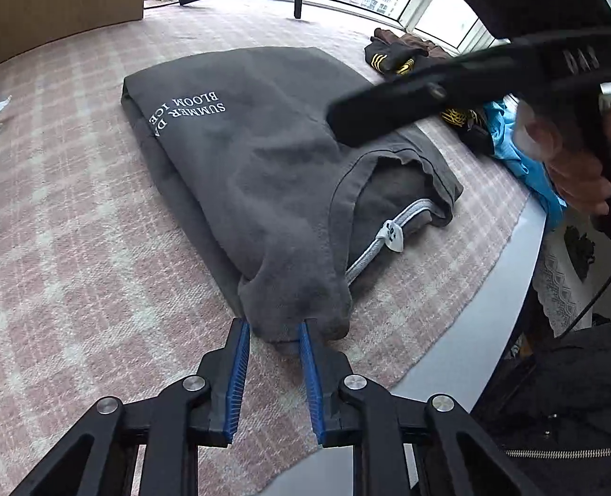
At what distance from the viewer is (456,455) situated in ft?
0.157

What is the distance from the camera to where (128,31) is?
272 mm

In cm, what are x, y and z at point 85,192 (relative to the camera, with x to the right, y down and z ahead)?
(-15.6, -4.0, 16.1)

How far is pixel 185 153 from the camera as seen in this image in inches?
6.79

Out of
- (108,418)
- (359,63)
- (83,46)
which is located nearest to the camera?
(108,418)

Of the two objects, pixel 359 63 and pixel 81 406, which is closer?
pixel 81 406

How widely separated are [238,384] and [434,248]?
0.767 ft

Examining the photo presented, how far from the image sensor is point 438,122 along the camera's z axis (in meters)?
0.410

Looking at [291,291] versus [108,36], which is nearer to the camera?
[291,291]

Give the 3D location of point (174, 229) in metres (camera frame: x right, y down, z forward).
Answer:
(-0.085, -0.012, 0.175)

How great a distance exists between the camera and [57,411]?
0.097m

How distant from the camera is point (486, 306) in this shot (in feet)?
0.837

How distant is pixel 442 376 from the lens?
0.656 feet

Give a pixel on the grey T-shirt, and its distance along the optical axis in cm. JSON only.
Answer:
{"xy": [260, 158], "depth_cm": 18.1}

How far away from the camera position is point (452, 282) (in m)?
0.249

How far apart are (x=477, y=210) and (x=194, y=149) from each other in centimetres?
33.5

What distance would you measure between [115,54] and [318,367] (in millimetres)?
396

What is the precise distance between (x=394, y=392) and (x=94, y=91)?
1.249 ft
